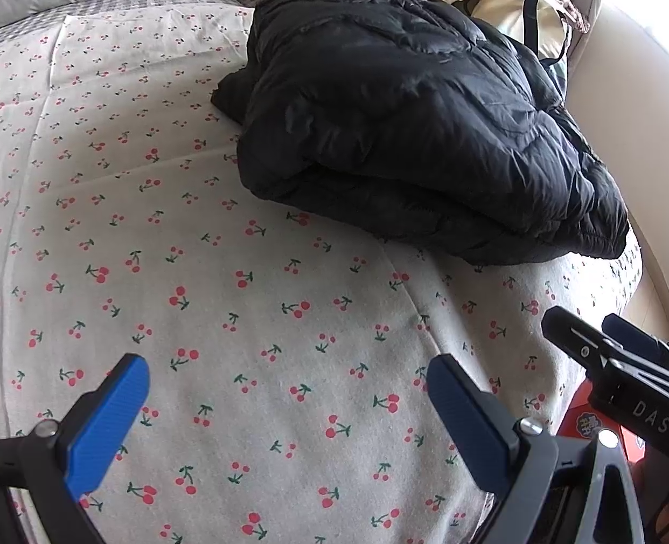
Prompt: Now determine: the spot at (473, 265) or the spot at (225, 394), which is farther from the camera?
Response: the spot at (473, 265)

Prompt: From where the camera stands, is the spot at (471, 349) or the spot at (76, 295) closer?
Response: the spot at (76, 295)

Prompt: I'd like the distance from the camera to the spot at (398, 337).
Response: 218 mm

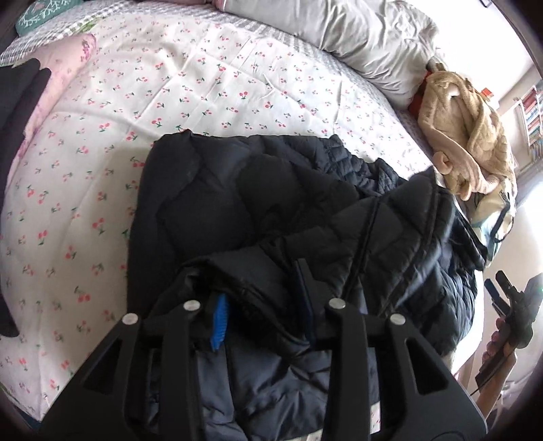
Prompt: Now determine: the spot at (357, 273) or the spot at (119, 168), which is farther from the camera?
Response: the spot at (119, 168)

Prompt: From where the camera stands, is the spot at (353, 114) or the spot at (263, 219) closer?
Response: the spot at (263, 219)

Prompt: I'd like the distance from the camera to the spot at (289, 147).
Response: 240 mm

